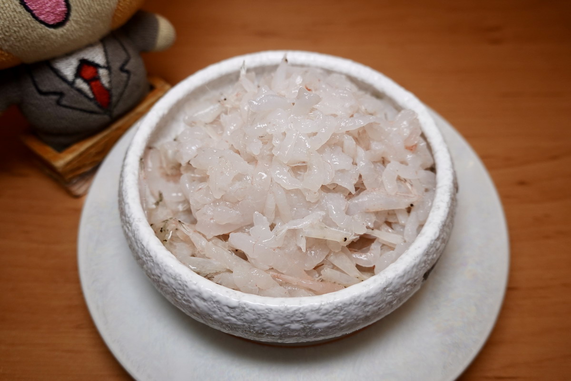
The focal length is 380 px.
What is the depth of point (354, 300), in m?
0.157
